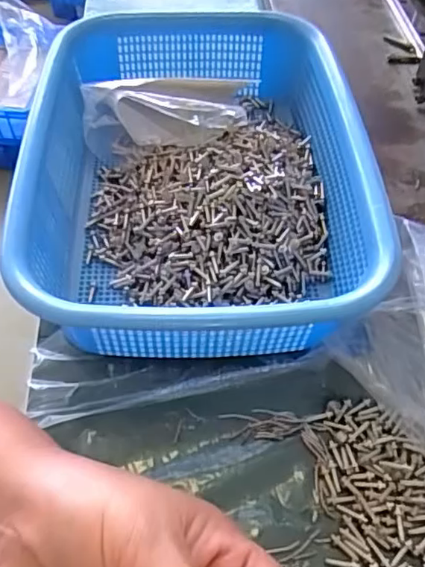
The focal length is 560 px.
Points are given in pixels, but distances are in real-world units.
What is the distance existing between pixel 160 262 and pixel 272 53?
218 millimetres

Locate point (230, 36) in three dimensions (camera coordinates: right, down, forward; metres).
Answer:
(0.014, -0.200, 0.437)

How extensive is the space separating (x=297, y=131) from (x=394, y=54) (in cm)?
14.1

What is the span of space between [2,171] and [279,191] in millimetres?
1371

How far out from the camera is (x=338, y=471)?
11.57 inches

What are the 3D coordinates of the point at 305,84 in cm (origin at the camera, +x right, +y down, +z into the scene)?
(7.3, -15.9, 43.7)

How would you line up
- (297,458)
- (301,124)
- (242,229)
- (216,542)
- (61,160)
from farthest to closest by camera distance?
(301,124)
(61,160)
(242,229)
(297,458)
(216,542)

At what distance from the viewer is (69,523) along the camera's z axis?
0.710 feet

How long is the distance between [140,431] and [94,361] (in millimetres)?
52

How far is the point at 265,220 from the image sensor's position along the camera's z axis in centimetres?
35.6

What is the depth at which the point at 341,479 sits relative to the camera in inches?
11.49

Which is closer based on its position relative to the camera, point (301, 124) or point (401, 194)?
point (401, 194)

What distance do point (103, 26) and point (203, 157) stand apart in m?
0.154

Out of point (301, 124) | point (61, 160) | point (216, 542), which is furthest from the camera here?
point (301, 124)

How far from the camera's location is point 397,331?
317 mm

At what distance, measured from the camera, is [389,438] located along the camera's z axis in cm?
30.3

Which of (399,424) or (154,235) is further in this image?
(154,235)

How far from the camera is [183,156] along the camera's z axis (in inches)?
14.93

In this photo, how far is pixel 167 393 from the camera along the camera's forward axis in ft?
1.011

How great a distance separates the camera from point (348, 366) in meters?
0.313

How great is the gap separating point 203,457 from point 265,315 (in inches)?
3.32

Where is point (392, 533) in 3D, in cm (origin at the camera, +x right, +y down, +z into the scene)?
(8.5, 11.8, 27.8)

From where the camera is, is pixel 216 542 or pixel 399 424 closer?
pixel 216 542
